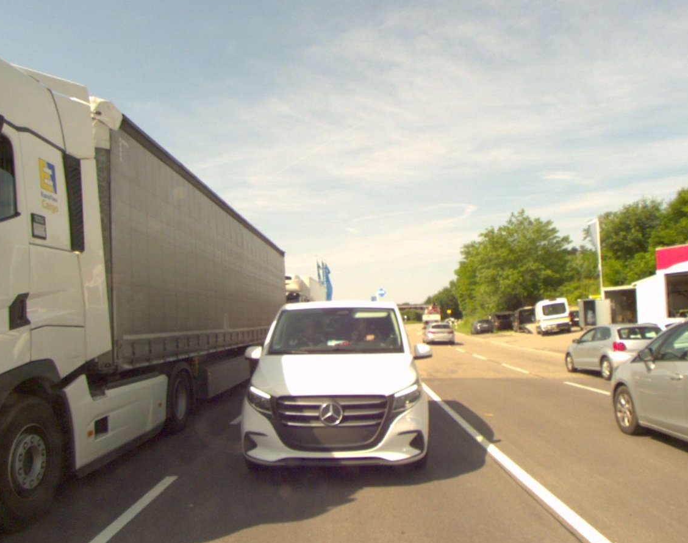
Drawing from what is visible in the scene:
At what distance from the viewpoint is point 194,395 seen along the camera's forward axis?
952 cm

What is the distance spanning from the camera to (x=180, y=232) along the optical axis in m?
8.33

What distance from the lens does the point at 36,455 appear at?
4.35m

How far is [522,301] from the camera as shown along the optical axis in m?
60.6

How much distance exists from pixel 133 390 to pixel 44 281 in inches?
104

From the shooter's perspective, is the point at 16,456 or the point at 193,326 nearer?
the point at 16,456

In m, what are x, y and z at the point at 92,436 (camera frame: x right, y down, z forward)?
(-2.47, 1.62, 5.32)

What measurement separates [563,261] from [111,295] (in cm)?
5728

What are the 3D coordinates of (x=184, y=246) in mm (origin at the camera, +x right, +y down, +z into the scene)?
(-2447, -359, 8637)

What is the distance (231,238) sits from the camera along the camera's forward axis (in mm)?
11539

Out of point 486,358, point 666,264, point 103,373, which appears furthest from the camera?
point 666,264

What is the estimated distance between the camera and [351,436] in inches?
196

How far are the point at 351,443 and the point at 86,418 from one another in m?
2.58

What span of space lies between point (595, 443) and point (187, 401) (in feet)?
19.6

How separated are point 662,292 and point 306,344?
33.7 metres

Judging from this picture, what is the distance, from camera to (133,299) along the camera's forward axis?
6.45 meters

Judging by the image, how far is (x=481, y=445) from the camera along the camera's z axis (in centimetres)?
730

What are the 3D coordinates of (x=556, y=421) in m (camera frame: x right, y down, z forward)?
(3.52, 2.49, 8.95)

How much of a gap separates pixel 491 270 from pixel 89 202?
2222 inches

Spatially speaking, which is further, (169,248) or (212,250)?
(212,250)

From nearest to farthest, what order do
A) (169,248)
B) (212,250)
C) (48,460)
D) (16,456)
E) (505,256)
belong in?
(16,456), (48,460), (169,248), (212,250), (505,256)

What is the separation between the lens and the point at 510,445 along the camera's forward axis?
7.20 metres

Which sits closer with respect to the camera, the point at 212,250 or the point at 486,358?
the point at 212,250
